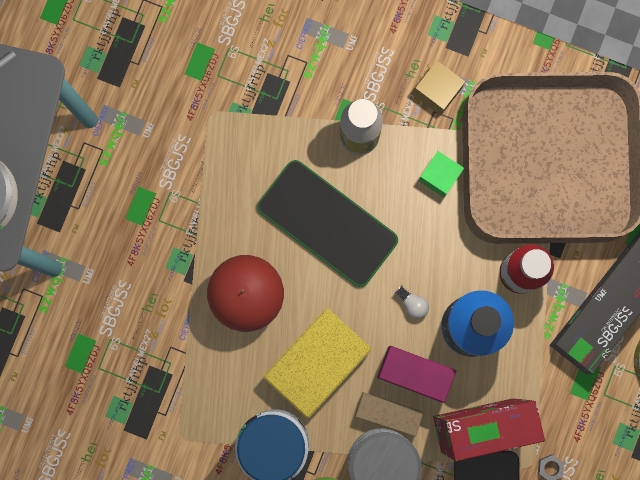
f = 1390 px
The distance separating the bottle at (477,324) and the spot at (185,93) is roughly 43 cm.
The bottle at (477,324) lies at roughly 140 cm from the camera.
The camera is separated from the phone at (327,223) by 155 cm.
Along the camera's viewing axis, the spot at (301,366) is 151 cm out.
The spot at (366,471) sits 142 cm from the camera.
